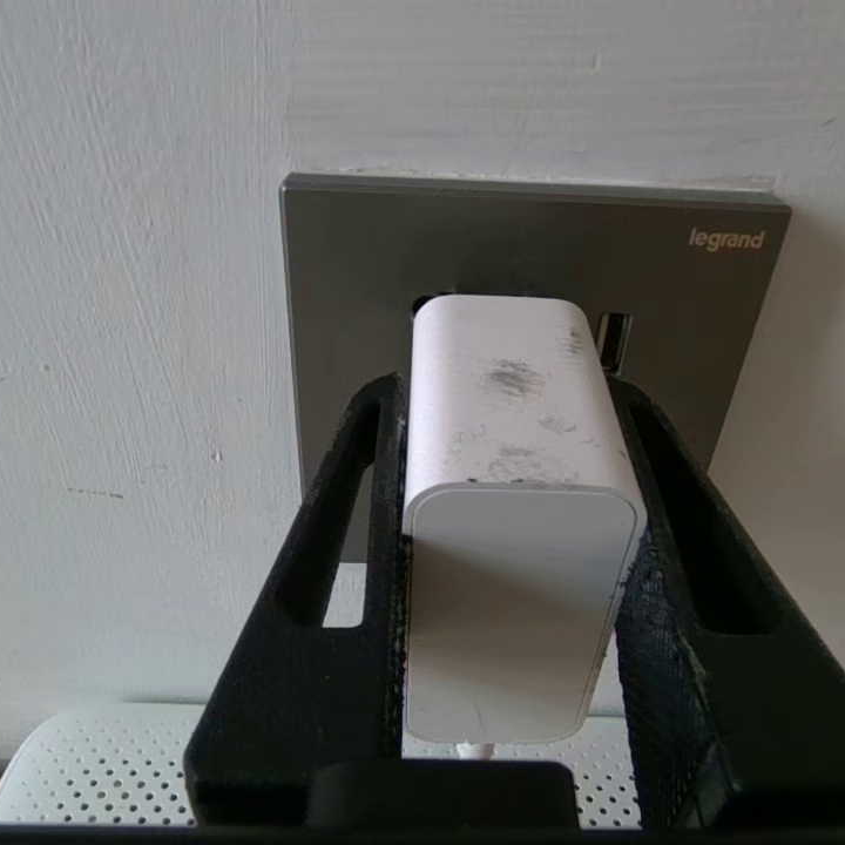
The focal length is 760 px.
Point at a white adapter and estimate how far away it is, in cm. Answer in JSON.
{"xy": [524, 518], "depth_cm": 9.2}
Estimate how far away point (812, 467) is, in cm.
16.4
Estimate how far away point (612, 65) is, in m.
0.117
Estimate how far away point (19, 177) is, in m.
0.130
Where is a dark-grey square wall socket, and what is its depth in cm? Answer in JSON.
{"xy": [660, 256], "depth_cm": 12.7}
